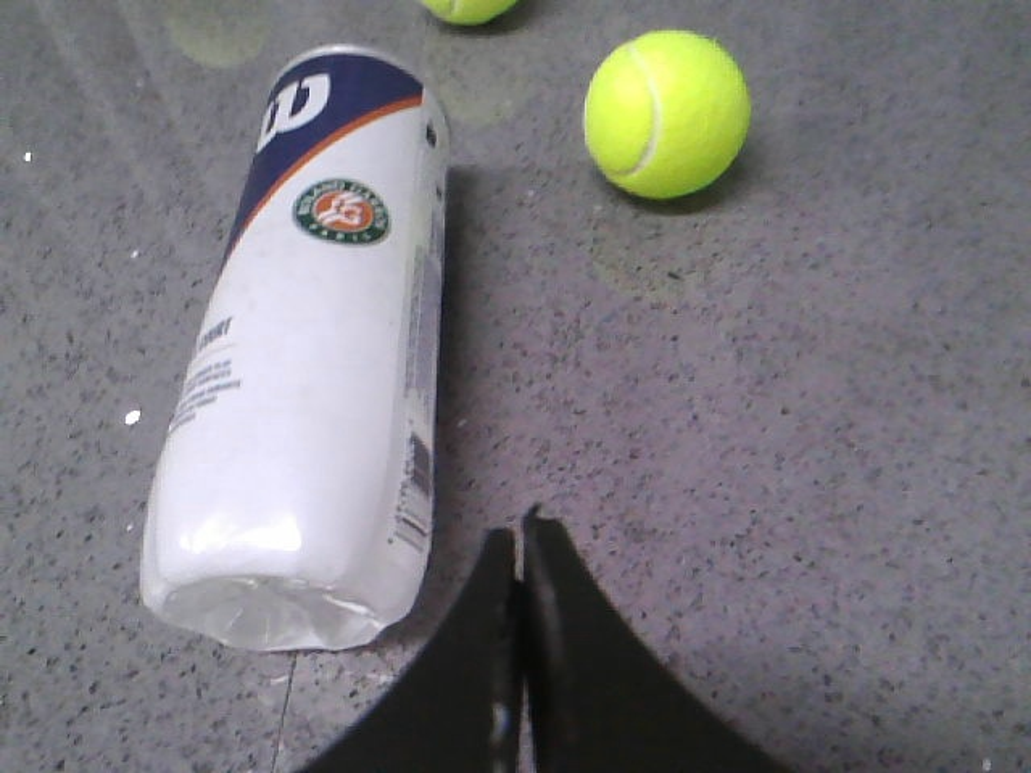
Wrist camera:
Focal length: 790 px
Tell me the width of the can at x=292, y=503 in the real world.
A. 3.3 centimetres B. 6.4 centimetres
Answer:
B. 6.4 centimetres
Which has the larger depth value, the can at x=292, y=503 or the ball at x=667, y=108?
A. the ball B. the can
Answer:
A. the ball
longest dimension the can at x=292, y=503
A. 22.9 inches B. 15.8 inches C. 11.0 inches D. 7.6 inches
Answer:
D. 7.6 inches
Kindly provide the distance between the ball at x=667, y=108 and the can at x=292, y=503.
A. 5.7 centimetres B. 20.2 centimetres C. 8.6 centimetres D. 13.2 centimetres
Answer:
B. 20.2 centimetres
